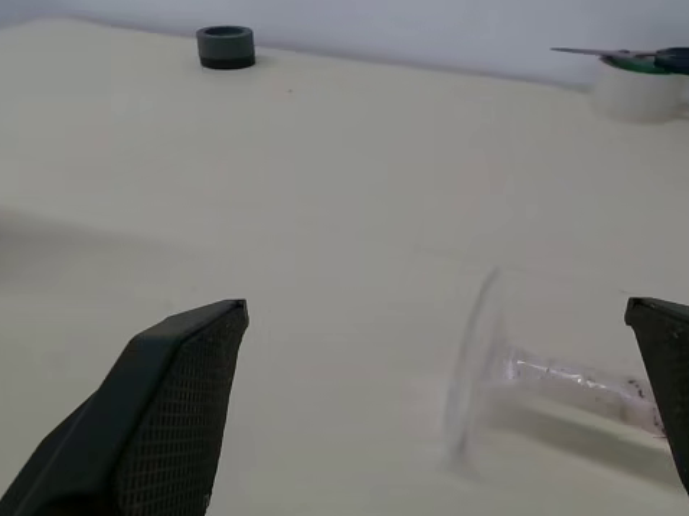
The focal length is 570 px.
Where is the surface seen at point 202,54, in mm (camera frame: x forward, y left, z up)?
(673, 163, 237)

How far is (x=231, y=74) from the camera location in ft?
2.213

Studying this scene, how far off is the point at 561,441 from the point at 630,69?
444mm

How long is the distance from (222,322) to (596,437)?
7.62 inches

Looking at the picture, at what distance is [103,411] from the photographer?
0.214ft

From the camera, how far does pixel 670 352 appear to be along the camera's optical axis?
0.283ft

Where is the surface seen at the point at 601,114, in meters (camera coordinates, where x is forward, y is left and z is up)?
(0.569, -0.264, 0.147)

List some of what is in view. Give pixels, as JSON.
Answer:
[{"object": "wine glass", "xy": [548, 382]}]

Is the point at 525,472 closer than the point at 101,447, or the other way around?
the point at 101,447

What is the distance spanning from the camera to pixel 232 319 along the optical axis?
3.82 inches

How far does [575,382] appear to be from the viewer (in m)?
0.250

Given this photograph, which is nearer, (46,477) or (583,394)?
(46,477)

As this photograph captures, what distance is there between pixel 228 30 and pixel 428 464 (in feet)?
2.026

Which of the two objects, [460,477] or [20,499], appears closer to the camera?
[20,499]

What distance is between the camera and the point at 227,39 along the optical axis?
665mm

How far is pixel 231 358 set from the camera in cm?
9.5

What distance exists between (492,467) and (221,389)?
0.537ft

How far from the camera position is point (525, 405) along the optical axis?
0.243 meters
